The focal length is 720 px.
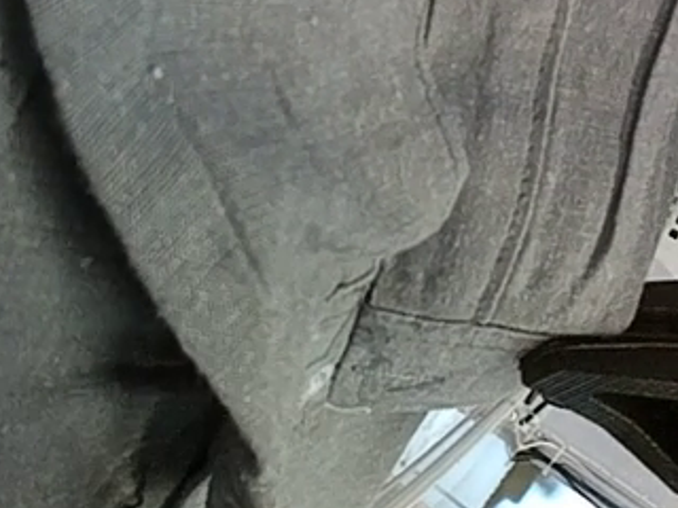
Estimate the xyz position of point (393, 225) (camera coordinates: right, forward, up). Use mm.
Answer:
(8, 104, 4)

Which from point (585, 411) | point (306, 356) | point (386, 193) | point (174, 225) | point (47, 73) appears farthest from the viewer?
point (585, 411)

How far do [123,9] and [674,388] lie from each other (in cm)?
11.8

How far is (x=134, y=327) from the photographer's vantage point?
0.087 metres

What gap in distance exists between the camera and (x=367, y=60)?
8.8 cm

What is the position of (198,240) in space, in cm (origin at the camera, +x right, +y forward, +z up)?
(-1.6, 8.1, 0.2)

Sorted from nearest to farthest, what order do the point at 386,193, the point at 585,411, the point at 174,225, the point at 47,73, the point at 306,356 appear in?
the point at 47,73 < the point at 174,225 < the point at 386,193 < the point at 306,356 < the point at 585,411

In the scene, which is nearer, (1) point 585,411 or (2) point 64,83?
(2) point 64,83

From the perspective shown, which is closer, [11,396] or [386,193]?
[11,396]

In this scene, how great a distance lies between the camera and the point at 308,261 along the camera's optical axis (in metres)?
0.100

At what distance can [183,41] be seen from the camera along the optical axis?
0.215 ft

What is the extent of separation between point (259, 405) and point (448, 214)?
1.67 inches

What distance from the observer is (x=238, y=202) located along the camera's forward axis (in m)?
0.084

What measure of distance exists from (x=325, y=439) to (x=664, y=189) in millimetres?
93

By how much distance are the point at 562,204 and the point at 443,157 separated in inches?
0.93

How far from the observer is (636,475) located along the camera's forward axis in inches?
31.36

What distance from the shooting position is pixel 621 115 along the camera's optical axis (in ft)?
0.366

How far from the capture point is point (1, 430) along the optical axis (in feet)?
0.248

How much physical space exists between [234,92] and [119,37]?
17mm

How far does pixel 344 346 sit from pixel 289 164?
0.058 m

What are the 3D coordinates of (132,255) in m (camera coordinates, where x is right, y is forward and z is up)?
(-0.022, 0.073, 0.000)

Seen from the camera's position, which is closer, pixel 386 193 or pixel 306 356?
pixel 386 193

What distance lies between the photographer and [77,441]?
0.290 ft
